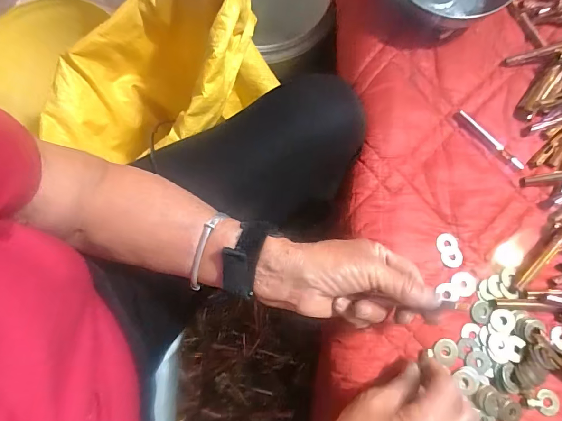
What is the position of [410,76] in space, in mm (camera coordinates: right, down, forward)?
(142, -148, 402)

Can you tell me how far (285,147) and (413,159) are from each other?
13.6 centimetres

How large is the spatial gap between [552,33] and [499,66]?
8.4 centimetres

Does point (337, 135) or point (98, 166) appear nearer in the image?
point (98, 166)

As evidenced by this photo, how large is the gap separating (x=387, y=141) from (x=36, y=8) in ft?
2.33

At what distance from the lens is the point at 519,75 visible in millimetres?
414

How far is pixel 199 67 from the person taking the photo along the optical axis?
581 mm

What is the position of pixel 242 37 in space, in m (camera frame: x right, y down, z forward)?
(-0.048, -0.218, 0.470)

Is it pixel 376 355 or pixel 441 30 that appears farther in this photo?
pixel 441 30

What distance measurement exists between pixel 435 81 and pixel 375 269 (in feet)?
0.81

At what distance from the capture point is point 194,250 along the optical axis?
31.6cm

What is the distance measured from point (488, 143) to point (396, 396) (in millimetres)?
278

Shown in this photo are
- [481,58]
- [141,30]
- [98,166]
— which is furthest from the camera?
[141,30]

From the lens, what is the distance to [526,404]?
33.0 cm

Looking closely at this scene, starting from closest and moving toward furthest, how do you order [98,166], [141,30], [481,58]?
[98,166]
[481,58]
[141,30]

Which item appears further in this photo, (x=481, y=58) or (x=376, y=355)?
(x=481, y=58)

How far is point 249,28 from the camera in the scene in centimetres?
46.9

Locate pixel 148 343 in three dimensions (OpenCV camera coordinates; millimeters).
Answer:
(-139, 141, 397)

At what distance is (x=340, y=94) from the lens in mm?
356

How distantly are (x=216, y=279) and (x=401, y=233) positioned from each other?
0.18m

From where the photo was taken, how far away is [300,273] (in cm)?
28.8

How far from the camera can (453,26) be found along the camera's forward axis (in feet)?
1.28

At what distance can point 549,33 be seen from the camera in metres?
0.43
